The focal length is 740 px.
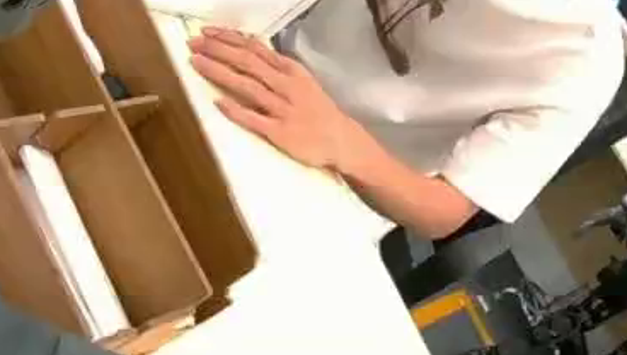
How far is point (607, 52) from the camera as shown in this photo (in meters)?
0.850

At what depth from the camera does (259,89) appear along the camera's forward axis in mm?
702

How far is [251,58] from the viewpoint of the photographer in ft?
2.294

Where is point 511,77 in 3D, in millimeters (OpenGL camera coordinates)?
(243, 122, -876)

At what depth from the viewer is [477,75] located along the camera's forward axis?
0.898m

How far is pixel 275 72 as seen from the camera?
70.7cm

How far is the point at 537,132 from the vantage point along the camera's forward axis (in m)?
0.863

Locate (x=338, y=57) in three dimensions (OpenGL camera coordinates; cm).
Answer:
(3.6, 16.4, -101.2)

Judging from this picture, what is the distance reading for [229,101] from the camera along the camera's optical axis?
2.277ft

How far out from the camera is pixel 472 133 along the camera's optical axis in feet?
2.934

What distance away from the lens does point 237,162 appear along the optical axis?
659mm
